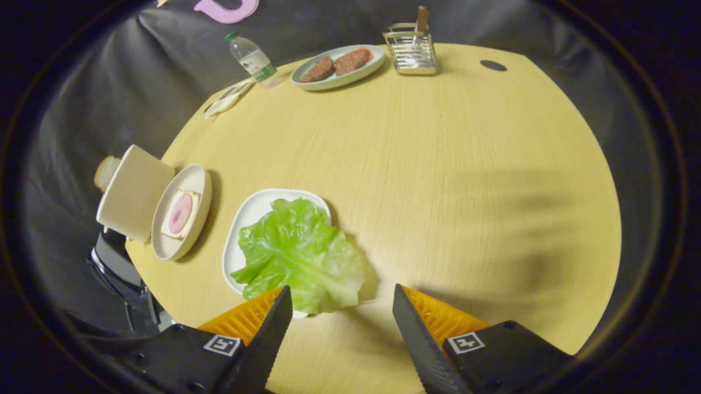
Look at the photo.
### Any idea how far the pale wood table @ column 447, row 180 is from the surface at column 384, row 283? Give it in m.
around 0.134 metres

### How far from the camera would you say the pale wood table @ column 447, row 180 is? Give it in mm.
around 209 millimetres

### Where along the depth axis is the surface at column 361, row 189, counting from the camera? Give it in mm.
around 235 millimetres

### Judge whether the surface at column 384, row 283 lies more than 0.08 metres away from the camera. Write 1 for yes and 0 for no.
1

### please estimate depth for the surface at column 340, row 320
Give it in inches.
around 6.7 inches

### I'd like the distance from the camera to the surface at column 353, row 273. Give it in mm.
around 173 millimetres

